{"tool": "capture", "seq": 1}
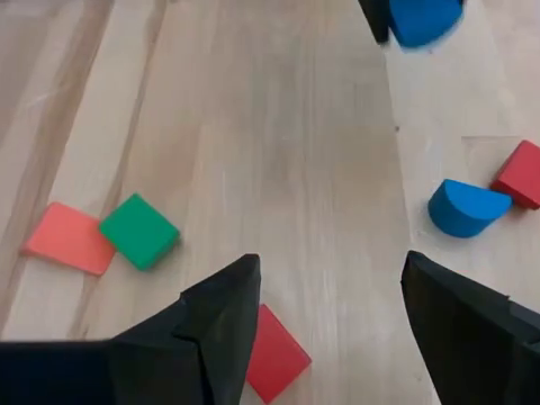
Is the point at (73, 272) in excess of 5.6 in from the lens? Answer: Yes.
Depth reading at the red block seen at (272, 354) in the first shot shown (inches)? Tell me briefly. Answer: About 7.1 in from the camera.
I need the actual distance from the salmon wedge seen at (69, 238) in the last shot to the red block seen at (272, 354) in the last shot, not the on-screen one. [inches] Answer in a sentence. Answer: I get 5.2 in.
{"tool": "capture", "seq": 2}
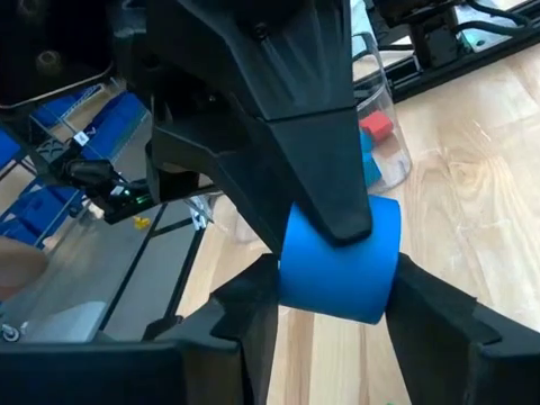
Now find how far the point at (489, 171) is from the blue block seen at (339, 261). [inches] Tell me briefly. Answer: Roughly 11.2 in.
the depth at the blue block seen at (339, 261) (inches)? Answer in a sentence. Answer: Its depth is about 3.7 in.
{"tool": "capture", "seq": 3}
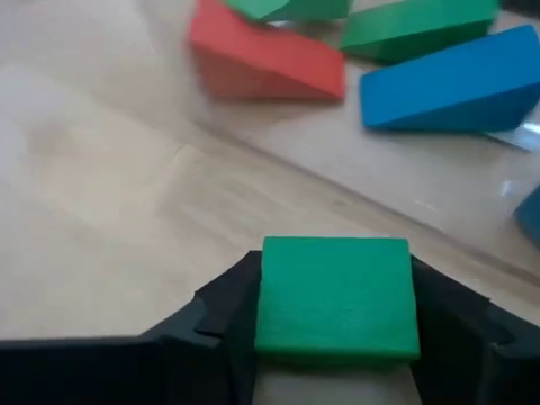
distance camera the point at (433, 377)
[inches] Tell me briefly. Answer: 3.1 in from the camera.
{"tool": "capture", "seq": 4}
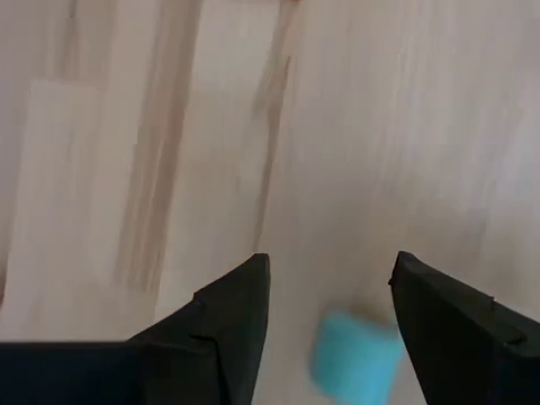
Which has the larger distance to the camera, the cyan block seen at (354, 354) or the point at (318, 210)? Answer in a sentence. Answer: It would be the point at (318, 210).
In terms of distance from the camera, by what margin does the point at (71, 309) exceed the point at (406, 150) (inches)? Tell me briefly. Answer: Around 2.1 in, I think.
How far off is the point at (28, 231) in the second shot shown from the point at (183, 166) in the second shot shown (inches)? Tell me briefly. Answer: Just about 133.8 in.
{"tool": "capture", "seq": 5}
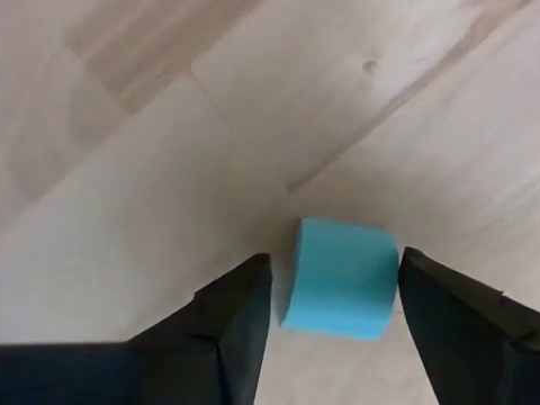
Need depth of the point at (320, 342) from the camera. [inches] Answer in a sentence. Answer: I'd estimate 4.9 in.
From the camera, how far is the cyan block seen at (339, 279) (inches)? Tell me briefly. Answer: 3.8 in, roughly.
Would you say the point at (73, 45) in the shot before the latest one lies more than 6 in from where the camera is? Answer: Yes.
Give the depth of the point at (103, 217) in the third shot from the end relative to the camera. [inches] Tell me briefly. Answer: Close to 5.0 in.
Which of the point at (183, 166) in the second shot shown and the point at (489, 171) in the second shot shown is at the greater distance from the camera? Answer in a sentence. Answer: I think the point at (489, 171) in the second shot shown.
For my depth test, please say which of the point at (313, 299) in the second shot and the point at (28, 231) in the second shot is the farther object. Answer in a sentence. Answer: The point at (28, 231) in the second shot is more distant.
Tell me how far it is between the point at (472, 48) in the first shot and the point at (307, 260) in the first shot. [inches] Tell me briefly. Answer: ~8.9 in
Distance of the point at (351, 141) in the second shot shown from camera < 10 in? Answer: Yes.
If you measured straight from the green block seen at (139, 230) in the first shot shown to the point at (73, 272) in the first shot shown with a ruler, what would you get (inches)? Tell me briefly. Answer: About 2.1 in, straight-line.
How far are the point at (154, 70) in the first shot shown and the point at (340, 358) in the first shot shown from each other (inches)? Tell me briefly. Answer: roughly 9.9 in
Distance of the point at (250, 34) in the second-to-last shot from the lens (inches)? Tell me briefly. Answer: About 6.7 in.
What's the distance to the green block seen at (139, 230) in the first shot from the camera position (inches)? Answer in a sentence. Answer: That's 8.4 in.
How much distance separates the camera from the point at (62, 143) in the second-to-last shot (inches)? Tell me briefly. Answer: Approximately 8.0 in.
